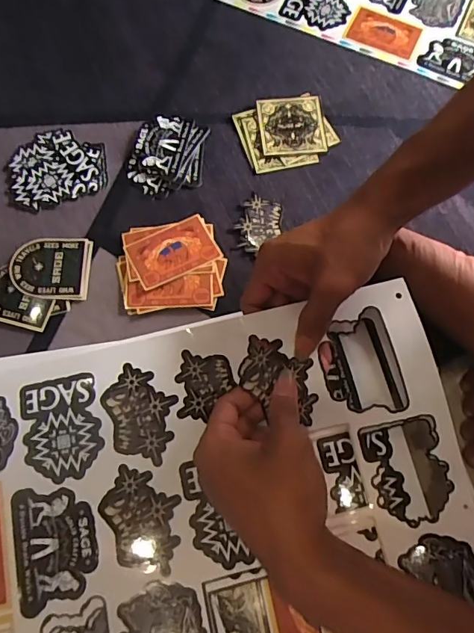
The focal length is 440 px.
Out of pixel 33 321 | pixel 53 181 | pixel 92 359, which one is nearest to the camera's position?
pixel 92 359

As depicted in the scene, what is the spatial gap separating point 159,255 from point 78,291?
0.265 feet

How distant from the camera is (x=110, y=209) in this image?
43.7 cm

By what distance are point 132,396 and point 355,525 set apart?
0.192 metres

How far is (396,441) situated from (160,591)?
0.673ft

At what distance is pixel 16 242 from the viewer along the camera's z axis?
0.422 m

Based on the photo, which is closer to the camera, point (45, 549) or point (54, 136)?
point (45, 549)

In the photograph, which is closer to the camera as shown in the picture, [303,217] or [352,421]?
[352,421]

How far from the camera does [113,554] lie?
1.038 ft

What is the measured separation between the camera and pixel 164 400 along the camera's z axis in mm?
347

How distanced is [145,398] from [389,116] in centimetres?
37.7

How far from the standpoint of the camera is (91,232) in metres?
0.429

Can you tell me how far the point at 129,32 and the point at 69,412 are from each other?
1.379 ft

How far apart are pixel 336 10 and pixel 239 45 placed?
0.405 feet

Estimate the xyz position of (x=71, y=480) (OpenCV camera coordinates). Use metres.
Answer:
(-0.122, 0.121, 0.327)

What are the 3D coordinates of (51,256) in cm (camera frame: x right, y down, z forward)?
(-17.4, -5.6, 41.7)

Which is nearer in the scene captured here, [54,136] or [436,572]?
[436,572]

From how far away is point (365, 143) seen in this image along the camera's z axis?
0.463 meters

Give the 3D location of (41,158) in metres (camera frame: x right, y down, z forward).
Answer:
(-0.197, -0.159, 0.446)

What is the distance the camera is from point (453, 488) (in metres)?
0.334

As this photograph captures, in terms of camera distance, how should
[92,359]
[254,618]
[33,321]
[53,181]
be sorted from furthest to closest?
[53,181] > [33,321] > [92,359] > [254,618]

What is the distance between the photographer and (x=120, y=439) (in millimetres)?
337

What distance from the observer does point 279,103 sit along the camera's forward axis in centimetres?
47.1
